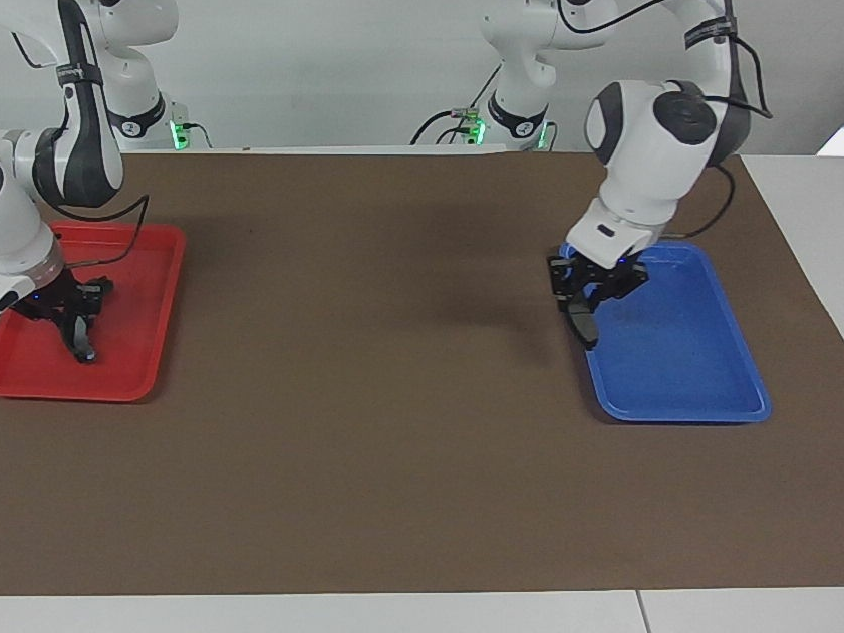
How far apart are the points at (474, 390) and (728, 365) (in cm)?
41.3
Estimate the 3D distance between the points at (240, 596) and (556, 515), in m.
0.436
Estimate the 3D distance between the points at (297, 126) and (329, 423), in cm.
128.8
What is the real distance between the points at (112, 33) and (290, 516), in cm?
87.2
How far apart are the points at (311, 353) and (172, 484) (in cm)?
28.1
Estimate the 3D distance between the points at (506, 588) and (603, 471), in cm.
22.2
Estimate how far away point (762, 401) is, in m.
0.927
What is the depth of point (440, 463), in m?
0.882
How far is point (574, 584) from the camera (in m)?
0.791
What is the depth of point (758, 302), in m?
1.057
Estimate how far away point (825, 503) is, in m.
0.867
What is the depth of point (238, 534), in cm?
82.2
